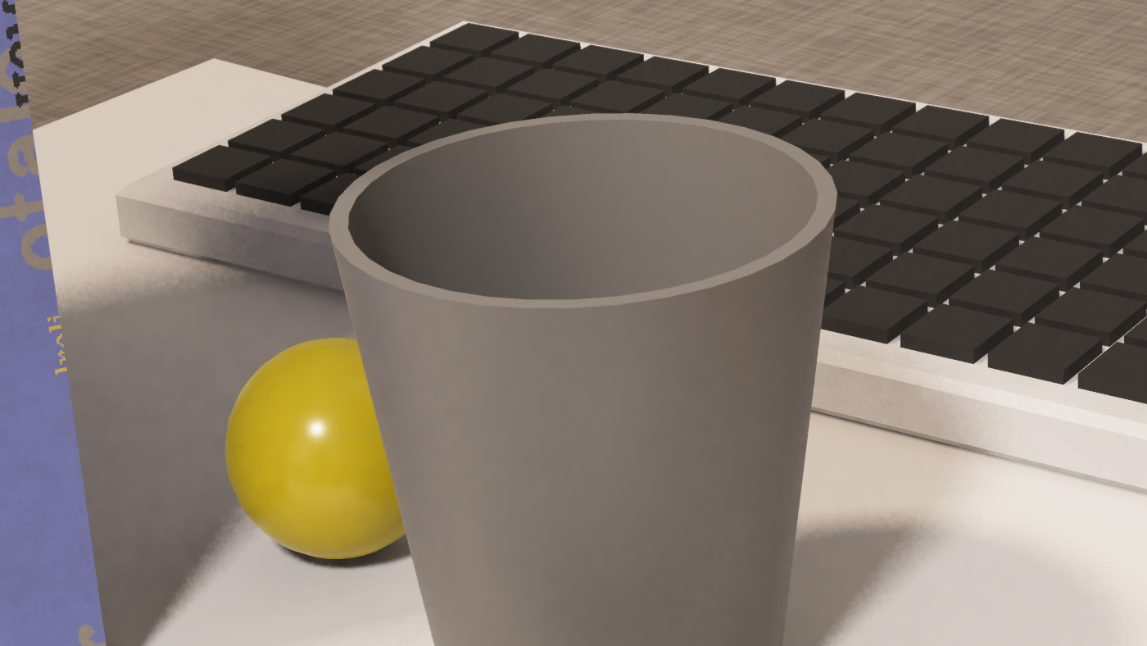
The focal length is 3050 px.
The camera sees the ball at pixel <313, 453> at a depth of 53 centimetres.
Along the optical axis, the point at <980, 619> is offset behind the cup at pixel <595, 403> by 7 centimetres.
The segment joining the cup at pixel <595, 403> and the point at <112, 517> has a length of 16 centimetres.
